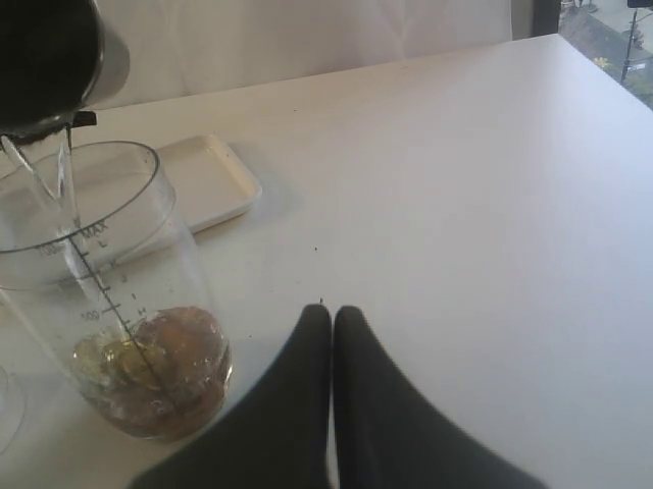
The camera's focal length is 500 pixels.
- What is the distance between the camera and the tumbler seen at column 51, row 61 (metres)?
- 0.206 m
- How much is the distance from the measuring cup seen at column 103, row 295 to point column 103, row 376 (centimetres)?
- 4.8 cm
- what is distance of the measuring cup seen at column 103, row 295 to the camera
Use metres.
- 0.210 m
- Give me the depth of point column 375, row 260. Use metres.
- 0.388 m
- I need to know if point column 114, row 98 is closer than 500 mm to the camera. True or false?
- False
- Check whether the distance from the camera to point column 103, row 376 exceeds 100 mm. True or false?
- True
